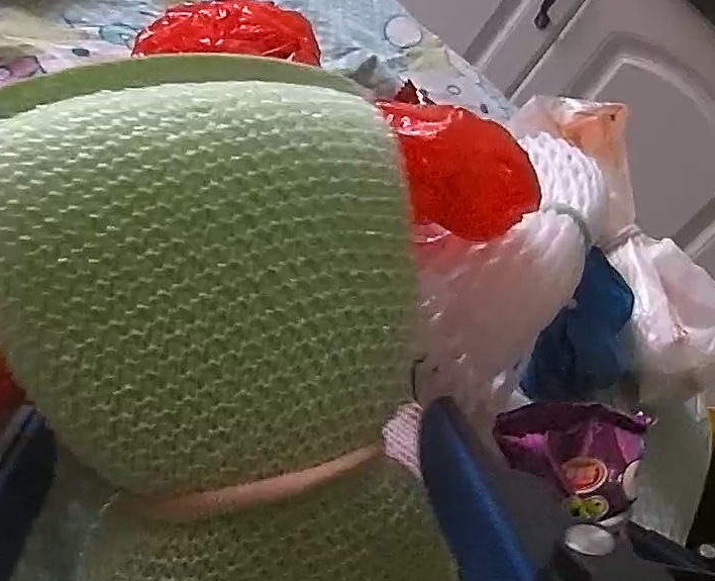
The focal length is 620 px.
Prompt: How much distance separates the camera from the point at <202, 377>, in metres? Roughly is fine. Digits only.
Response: 0.09

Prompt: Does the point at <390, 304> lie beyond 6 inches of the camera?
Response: nope

